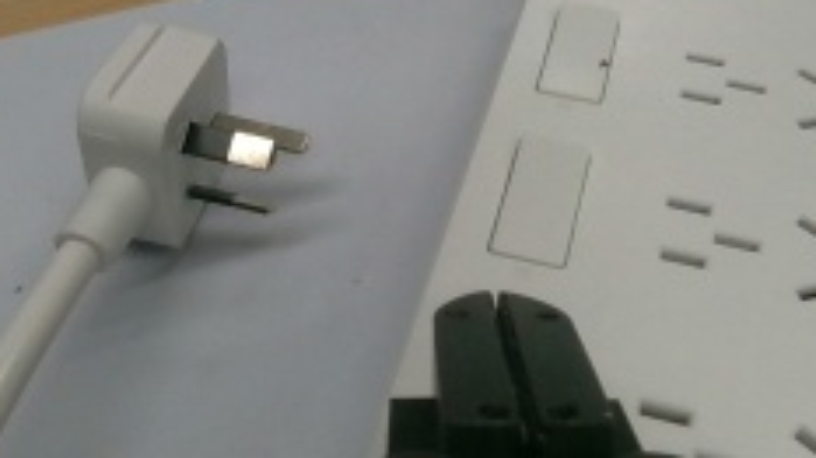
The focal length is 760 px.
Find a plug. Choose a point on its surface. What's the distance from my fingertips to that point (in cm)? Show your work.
Where the fingertips would meet: at (482, 369), depth: about 11.4 cm
Plug: at (162, 134), depth: about 13.7 cm
Forward = object depth - fingertip depth = 13.7 - 11.4 = 2.3 cm
Right of the fingertips: about -5.5 cm
Down from the fingertips: about -4.1 cm
Distance = sqrt(forward^2 + right^2 + down^2) = sqrt(2.3^2 + (-5.5)^2 + (-4.1)^2) = 7.2 cm
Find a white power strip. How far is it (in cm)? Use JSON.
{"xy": [691, 204], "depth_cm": 14.1}
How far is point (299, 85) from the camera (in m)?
0.194
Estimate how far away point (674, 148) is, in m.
0.149
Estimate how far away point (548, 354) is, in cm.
8.9
